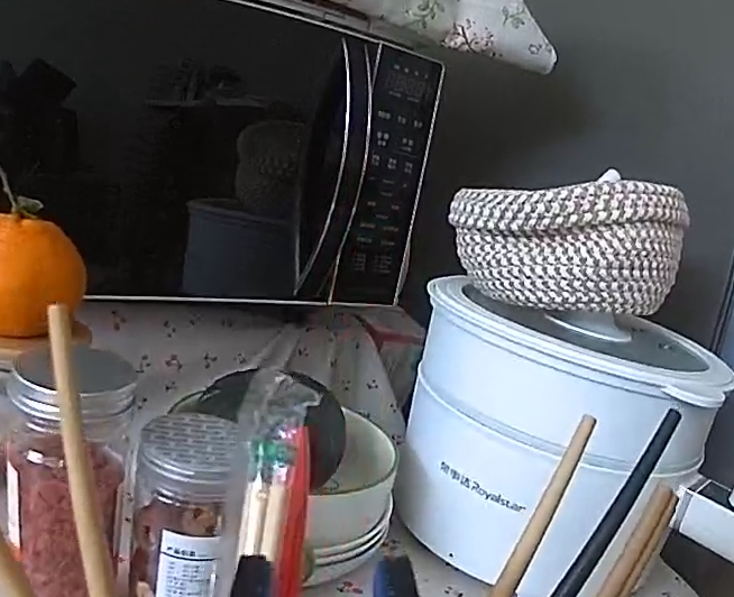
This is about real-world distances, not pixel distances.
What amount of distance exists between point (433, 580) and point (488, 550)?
4.6 centimetres

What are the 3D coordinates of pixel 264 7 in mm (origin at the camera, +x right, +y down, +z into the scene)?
(-75, -227, 497)

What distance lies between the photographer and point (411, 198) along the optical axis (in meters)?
0.635

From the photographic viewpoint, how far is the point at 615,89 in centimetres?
66.9

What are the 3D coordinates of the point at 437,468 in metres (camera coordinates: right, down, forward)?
(0.047, 0.111, 0.443)

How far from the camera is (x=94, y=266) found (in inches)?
19.06

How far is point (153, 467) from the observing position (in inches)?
11.25

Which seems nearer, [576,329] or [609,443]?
[609,443]

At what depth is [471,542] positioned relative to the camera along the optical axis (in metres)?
0.424

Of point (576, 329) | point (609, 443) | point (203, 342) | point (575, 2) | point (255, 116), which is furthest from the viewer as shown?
point (575, 2)

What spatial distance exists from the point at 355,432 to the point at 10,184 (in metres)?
0.296

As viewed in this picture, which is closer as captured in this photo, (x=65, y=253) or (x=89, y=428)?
(x=89, y=428)

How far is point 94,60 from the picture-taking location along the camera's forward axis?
1.437 ft

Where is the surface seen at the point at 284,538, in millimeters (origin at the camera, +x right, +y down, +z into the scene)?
(-17, 49, 134)

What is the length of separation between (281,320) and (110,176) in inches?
9.23

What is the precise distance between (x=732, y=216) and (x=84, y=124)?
54.4 cm

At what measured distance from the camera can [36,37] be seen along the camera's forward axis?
1.336ft

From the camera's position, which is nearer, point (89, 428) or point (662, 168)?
point (89, 428)

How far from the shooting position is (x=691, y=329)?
599 mm

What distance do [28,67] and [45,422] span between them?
27.5 centimetres

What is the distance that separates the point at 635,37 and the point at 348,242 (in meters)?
0.378

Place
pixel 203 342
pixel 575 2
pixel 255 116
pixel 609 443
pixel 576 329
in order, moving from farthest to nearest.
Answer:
pixel 575 2 > pixel 203 342 > pixel 255 116 > pixel 576 329 > pixel 609 443

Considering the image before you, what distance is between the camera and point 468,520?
42.5 centimetres
